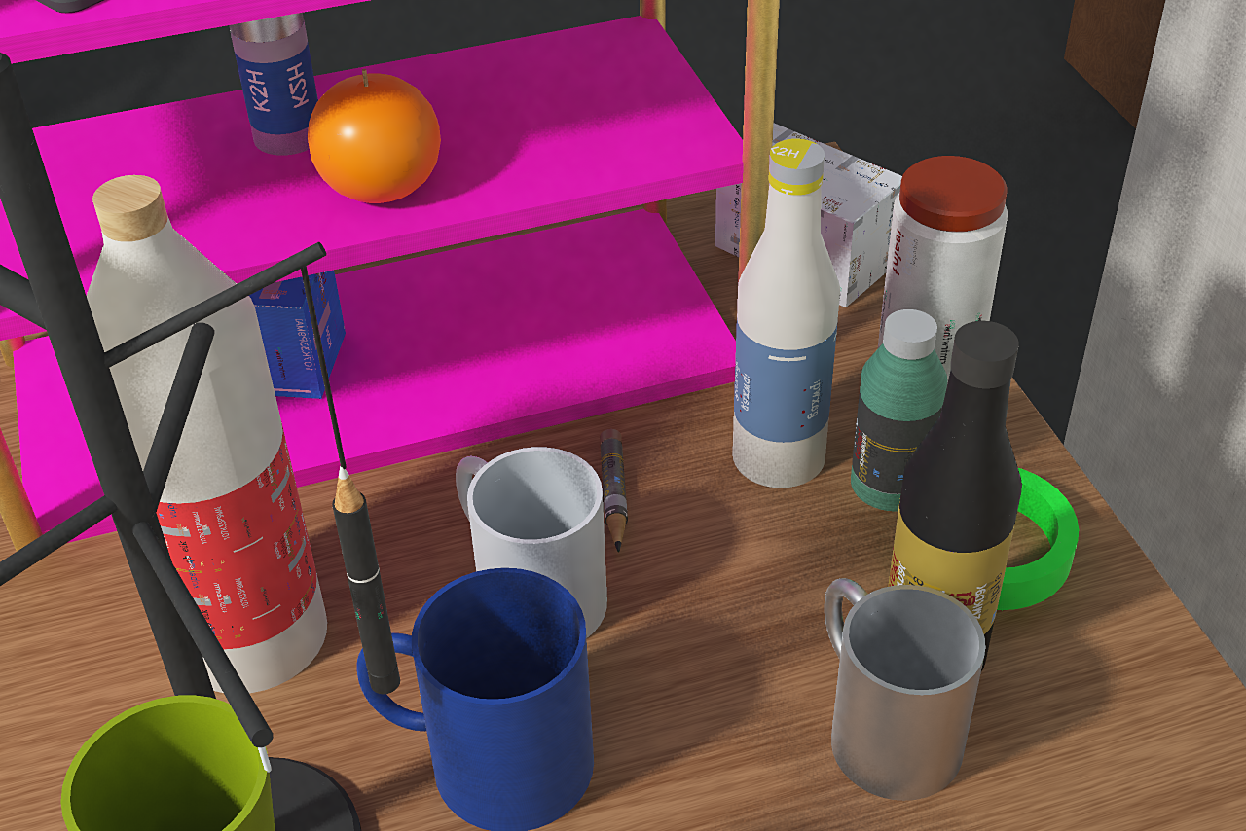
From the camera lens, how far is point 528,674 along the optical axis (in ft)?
2.854

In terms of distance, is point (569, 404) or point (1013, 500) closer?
point (1013, 500)

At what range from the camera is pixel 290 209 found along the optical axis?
3.075 ft

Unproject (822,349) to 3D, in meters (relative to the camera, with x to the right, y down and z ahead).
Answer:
(0.118, -0.039, 0.937)

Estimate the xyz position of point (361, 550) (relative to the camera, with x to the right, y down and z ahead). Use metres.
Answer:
(-0.111, 0.057, 0.673)

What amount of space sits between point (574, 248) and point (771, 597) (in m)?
0.351

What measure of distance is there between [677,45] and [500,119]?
1.668 meters

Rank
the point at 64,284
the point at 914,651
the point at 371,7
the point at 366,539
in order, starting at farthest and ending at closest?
the point at 371,7
the point at 914,651
the point at 366,539
the point at 64,284

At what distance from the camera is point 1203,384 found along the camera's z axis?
139.0cm

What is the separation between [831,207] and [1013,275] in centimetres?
111.1

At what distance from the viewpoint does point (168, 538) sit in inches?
31.96

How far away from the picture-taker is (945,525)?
79.9 centimetres

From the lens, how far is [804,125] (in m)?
2.425

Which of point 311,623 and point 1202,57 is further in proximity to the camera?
point 1202,57

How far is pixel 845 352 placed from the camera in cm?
110.1

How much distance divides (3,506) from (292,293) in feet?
0.713

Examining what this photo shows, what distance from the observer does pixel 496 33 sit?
265.1cm

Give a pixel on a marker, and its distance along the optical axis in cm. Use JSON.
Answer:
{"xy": [613, 484], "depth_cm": 99.3}

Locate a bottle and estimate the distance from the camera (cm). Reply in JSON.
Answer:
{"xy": [787, 329], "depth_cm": 91.8}
